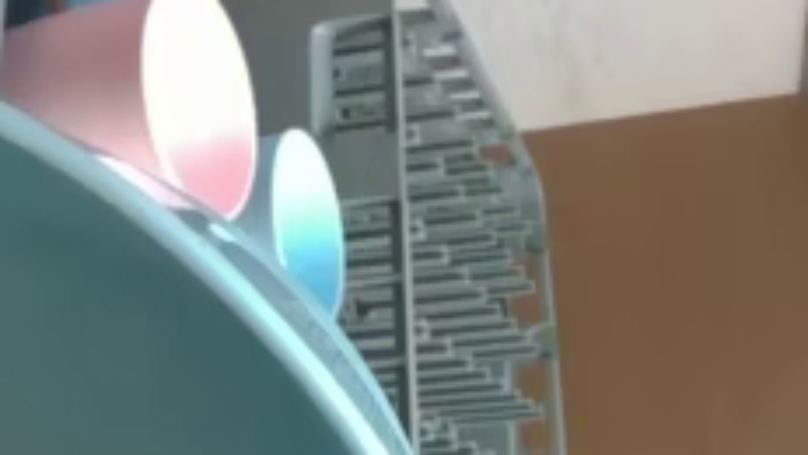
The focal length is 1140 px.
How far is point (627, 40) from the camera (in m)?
1.041
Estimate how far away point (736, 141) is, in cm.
119.6
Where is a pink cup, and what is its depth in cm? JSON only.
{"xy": [131, 71], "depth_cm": 31.5}
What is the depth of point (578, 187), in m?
1.217
